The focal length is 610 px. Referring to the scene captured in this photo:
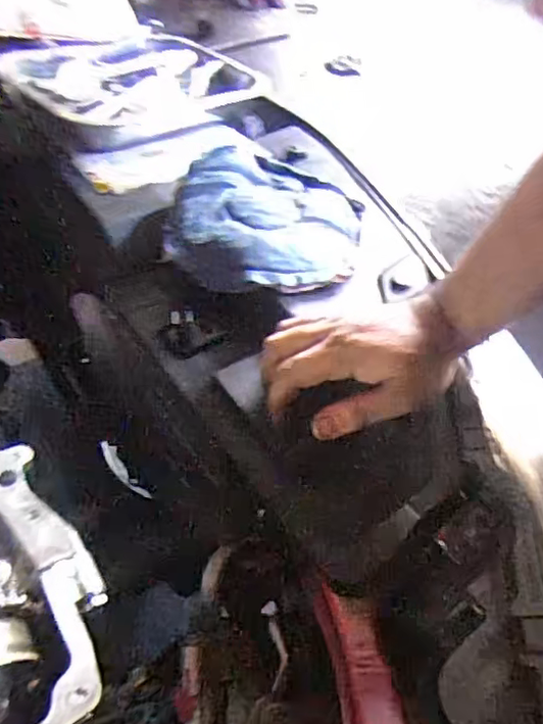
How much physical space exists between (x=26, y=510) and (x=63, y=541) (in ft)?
0.11

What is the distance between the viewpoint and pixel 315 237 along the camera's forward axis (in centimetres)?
52.3

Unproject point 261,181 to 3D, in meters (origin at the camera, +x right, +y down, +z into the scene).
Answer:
(-0.008, -0.169, 0.568)

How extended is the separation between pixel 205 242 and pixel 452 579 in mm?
321

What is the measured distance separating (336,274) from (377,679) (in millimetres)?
309

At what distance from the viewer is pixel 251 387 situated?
45.0 cm

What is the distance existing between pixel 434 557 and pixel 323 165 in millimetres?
465

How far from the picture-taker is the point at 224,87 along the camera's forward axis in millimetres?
688

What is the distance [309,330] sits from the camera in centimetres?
41.0

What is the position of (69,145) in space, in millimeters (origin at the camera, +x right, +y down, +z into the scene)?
(-189, -207, 599)

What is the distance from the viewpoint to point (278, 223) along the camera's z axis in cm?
52.4

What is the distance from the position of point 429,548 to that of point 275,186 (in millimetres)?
365

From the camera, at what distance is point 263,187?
0.56 metres

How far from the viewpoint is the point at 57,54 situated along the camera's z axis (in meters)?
0.68

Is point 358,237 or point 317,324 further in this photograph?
point 358,237

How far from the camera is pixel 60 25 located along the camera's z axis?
2.722 feet

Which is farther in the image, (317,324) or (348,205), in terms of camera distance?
(348,205)

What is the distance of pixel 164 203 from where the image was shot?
55.9 cm

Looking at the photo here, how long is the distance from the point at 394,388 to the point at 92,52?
546 millimetres

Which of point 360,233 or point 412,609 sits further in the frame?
point 360,233

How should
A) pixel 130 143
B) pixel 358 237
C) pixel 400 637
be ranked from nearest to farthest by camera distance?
pixel 400 637 → pixel 358 237 → pixel 130 143

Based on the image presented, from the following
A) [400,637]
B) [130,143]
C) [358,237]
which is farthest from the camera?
[130,143]

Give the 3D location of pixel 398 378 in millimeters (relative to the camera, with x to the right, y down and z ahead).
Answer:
(82, 10, 384)
